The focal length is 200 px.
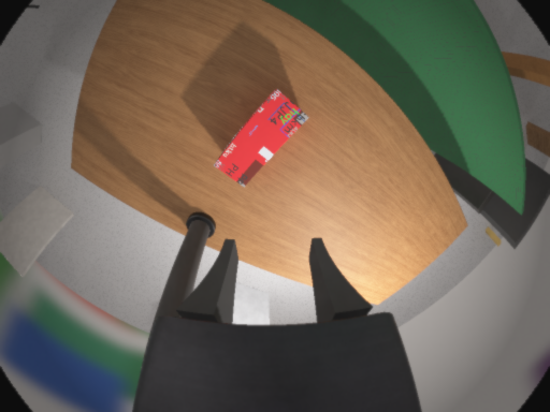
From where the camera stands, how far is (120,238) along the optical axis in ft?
4.761

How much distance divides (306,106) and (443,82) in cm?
51.6

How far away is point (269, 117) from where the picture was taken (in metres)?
0.327

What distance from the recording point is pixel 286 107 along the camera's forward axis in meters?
0.319

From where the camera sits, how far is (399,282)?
82.6 centimetres

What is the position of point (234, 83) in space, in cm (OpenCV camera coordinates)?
(-8.7, -26.4, 36.2)

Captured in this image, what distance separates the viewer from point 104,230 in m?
1.393

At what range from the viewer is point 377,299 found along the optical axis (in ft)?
2.957

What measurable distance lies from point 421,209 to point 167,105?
2.752 ft

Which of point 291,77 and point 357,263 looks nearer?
point 291,77

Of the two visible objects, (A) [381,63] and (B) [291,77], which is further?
(A) [381,63]

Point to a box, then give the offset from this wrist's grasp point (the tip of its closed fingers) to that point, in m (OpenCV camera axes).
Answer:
(260, 137), offset (-0.026, -0.150, 0.235)

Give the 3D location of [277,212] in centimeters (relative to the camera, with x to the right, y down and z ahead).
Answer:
(0.7, 1.9, 55.2)

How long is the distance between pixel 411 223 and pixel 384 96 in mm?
468

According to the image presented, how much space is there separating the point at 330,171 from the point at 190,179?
0.363m

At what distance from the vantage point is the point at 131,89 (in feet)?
1.101

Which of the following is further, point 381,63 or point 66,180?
point 66,180

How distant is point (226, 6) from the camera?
0.258m
